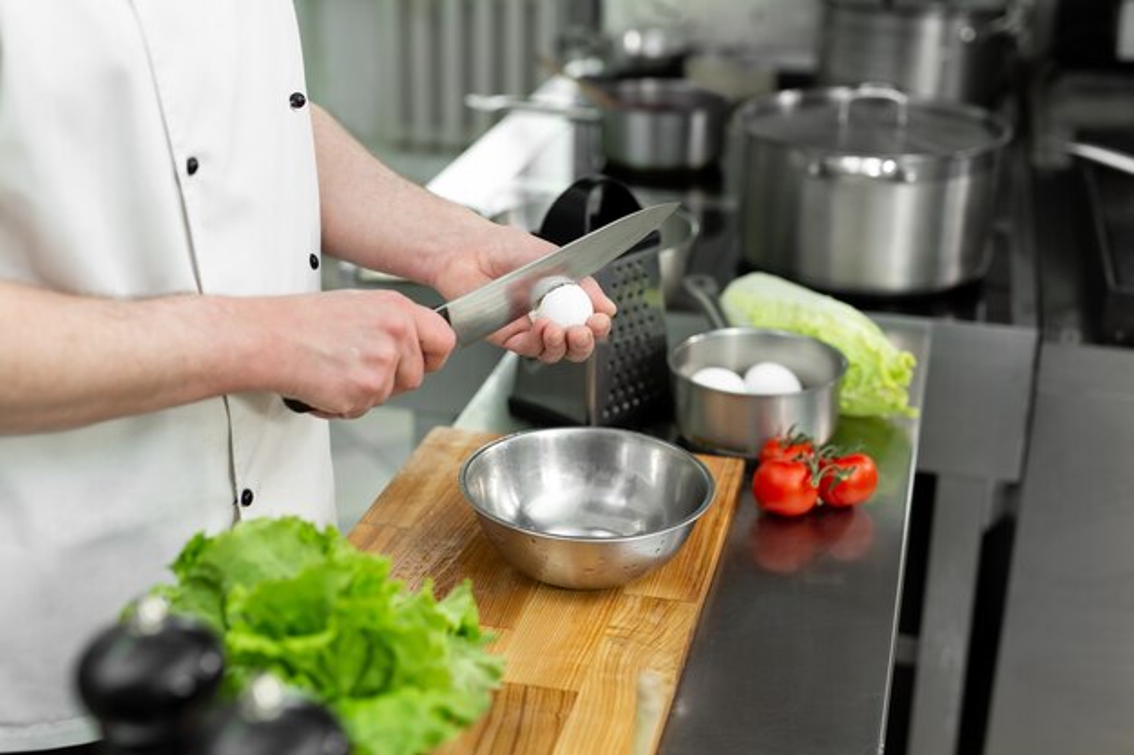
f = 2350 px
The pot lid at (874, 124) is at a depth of 9 ft.
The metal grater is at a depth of 7 ft.
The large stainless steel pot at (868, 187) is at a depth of 8 ft.
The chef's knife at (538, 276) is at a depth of 6 ft.
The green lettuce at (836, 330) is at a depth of 8 ft.
